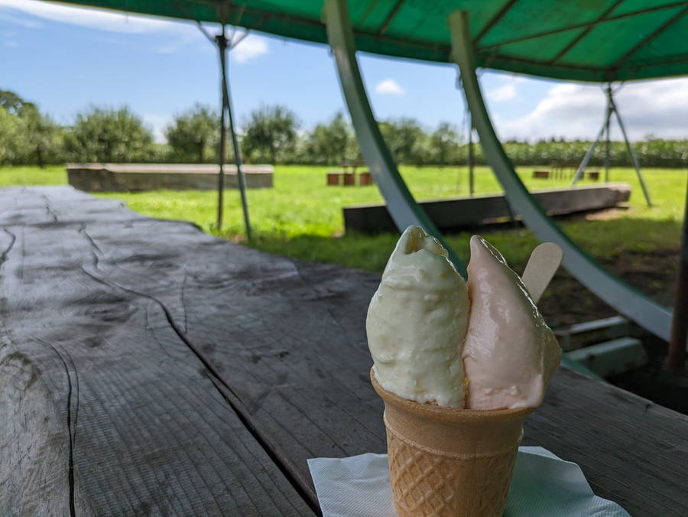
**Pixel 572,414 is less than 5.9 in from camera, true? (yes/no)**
no

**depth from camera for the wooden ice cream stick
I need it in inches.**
9.6

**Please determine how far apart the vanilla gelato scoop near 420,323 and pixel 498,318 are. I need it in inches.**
1.1

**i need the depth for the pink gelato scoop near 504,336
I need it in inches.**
8.9

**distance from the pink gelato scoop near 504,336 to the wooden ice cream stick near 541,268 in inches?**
1.5

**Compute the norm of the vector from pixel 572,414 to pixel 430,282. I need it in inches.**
4.8

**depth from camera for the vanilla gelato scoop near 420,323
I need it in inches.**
9.0

